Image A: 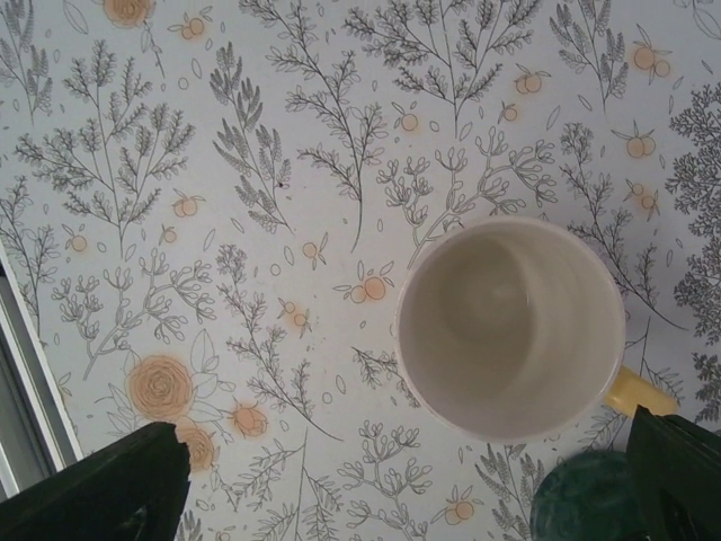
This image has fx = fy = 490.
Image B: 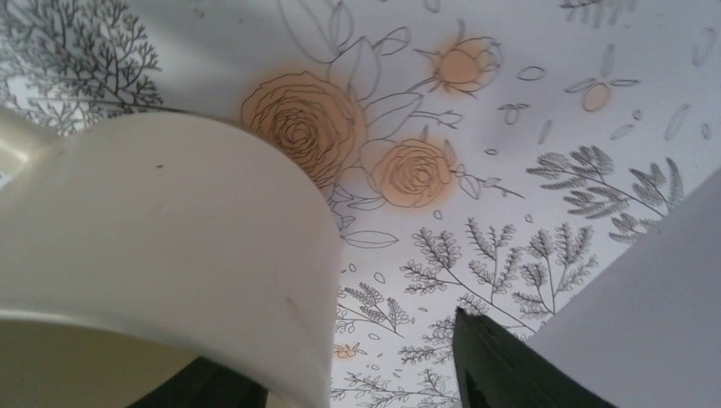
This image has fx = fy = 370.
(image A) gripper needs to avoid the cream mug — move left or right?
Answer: Left
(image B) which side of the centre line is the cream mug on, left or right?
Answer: Left
